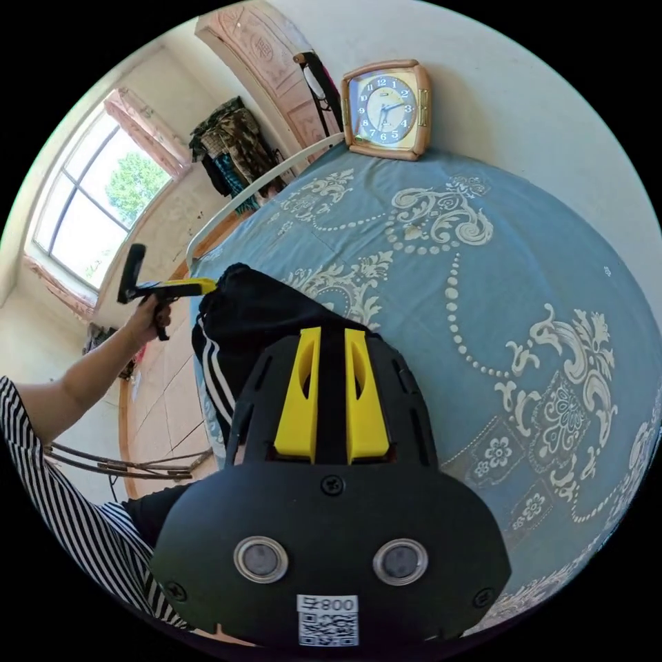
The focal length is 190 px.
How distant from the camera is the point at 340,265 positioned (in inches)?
15.06

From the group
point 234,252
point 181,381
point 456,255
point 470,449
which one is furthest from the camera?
point 181,381

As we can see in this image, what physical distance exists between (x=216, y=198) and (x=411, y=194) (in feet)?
9.800

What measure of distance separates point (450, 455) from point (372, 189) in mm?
626

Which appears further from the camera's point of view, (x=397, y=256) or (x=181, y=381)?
(x=181, y=381)

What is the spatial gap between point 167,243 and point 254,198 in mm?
1655

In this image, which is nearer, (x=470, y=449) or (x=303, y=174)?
(x=470, y=449)

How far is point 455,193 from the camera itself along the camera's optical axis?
33.7 cm

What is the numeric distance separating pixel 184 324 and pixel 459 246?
8.197 ft

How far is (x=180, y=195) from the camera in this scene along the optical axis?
1.750 metres

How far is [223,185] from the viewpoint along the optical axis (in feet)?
5.761

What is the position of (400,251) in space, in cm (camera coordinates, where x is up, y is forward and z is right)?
(16.2, 33.7, 13.7)

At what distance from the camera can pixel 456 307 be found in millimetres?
258

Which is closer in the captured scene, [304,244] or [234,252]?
[304,244]

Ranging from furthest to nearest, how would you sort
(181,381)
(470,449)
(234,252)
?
(181,381) > (234,252) > (470,449)

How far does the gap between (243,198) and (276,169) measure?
0.187 metres

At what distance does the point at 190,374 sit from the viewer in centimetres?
146.5

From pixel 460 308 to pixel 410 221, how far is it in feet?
0.756

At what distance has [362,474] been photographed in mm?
47

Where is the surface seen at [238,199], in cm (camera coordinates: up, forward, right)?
(55.6, 62.3, -37.5)

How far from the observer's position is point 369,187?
1.523ft

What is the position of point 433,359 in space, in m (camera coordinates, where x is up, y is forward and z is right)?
(-0.033, 0.248, 0.146)

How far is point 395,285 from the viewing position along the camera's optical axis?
31.5 cm
